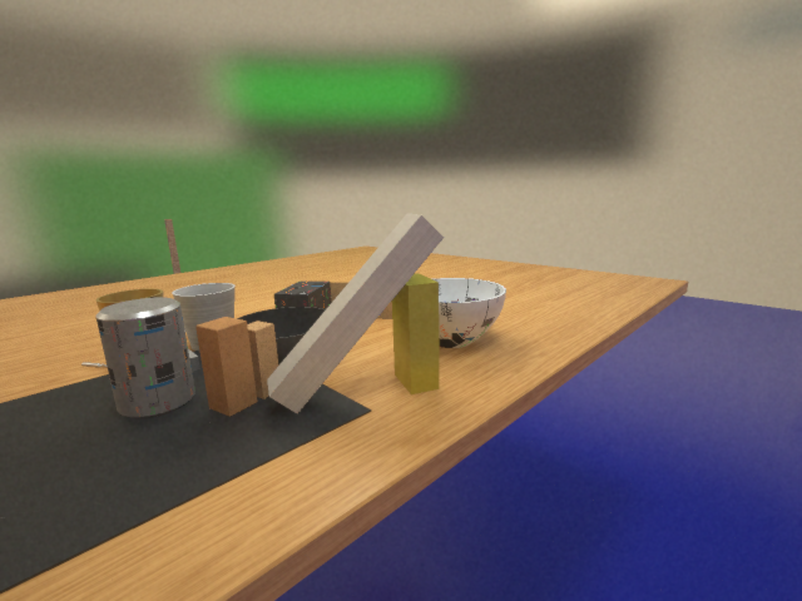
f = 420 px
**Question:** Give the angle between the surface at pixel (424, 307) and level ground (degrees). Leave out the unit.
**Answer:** 90

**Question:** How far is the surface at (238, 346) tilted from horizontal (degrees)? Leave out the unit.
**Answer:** 90

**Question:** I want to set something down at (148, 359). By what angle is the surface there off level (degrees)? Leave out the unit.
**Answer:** 90

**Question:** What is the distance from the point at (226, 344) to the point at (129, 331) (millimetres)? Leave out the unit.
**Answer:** 88

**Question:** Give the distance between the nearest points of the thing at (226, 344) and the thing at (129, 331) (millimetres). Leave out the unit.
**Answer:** 28

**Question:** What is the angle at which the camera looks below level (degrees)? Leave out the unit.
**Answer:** 15

